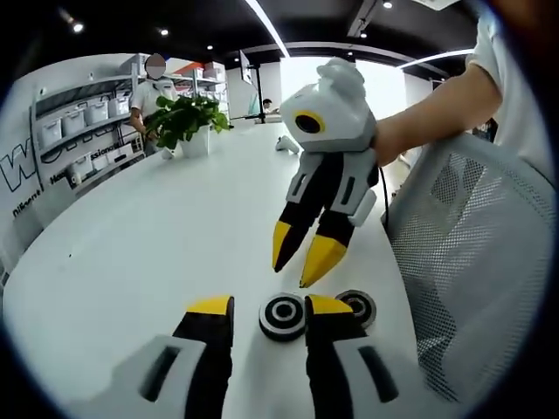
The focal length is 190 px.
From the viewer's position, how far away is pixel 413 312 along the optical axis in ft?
0.46

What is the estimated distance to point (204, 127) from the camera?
0.67 metres

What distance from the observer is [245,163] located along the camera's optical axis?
0.55 metres

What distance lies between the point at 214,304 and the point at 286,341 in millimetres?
80

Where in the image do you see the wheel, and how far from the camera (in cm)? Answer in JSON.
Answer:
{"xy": [282, 316], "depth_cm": 13.2}

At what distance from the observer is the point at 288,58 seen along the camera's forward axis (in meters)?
4.14

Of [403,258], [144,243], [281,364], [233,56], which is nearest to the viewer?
[281,364]

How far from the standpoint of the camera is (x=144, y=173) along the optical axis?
24.82 inches

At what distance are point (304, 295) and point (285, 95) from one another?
5807 mm

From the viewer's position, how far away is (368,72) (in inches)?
151.78

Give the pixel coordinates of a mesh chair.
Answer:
(472, 253)

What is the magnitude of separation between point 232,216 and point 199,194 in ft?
0.46

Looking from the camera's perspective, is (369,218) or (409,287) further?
(369,218)

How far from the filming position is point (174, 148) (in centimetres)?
66.0

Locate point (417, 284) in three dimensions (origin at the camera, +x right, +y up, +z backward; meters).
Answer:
(0.170, -0.086, -0.159)

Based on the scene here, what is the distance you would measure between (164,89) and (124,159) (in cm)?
109.7

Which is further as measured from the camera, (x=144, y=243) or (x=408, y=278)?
(x=144, y=243)

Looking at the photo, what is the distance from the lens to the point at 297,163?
0.52 metres

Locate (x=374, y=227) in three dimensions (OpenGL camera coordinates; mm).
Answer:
(148, -23, -249)
